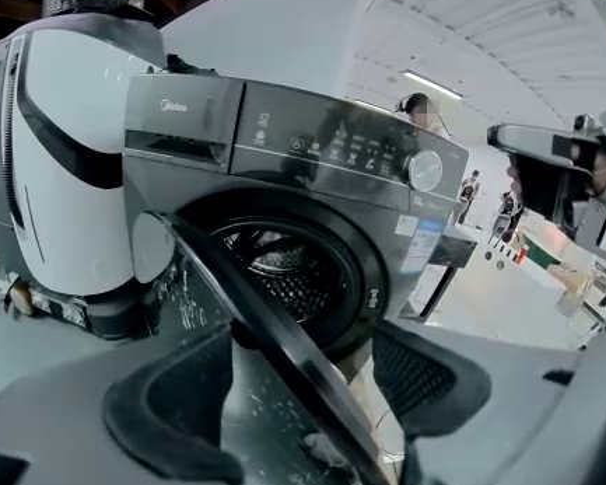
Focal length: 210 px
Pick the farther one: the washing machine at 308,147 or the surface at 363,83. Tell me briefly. That would be the surface at 363,83.
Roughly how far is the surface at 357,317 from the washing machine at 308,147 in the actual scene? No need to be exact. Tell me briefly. Straight line: 14 inches.
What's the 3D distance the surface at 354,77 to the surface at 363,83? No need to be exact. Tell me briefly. It's about 10 inches.
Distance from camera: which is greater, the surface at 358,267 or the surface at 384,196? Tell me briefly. That's the surface at 358,267.
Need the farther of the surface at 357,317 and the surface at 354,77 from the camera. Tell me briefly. That would be the surface at 354,77.
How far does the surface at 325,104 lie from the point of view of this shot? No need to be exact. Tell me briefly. The depth is 10 inches.
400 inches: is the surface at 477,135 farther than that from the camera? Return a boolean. False
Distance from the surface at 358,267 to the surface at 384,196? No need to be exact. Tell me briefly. My estimate is 6 inches.
